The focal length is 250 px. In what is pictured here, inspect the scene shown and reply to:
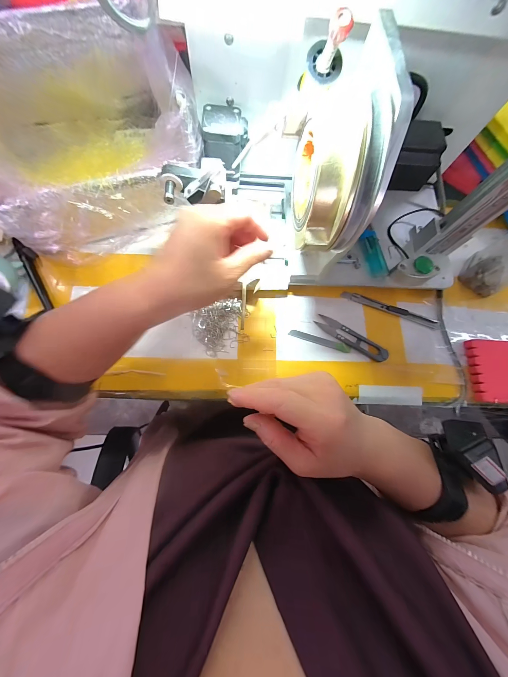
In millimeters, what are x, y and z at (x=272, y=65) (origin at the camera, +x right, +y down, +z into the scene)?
(18, -272, 249)

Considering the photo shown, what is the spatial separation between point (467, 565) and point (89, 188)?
0.47 meters

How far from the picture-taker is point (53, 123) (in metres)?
0.32

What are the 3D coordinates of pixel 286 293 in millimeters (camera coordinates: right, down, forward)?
(44, -62, 343)

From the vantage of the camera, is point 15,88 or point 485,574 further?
point 15,88

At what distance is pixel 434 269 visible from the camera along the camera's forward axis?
322 millimetres

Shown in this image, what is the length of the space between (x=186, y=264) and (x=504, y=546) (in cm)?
34.4

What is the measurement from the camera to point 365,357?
0.33m

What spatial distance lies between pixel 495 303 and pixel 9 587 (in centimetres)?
56.6

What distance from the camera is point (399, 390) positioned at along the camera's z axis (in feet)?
1.06

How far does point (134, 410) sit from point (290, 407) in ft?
3.43

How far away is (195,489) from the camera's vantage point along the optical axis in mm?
208

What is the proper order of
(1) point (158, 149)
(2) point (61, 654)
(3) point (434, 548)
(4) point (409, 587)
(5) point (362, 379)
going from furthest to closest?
(5) point (362, 379) → (1) point (158, 149) → (3) point (434, 548) → (4) point (409, 587) → (2) point (61, 654)

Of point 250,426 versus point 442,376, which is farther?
point 442,376

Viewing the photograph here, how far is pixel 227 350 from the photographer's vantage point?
1.036 feet

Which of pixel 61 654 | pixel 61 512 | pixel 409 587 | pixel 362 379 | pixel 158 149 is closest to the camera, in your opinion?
pixel 61 654

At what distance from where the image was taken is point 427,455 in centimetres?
23.3

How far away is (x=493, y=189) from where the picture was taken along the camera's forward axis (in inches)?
10.26

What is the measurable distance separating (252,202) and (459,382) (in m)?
0.35

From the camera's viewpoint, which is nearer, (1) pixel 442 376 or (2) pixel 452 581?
(2) pixel 452 581

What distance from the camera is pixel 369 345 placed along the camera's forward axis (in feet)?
1.08

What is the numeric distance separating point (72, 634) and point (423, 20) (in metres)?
0.46

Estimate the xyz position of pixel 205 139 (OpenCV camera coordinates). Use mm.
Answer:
(-52, -215, 271)
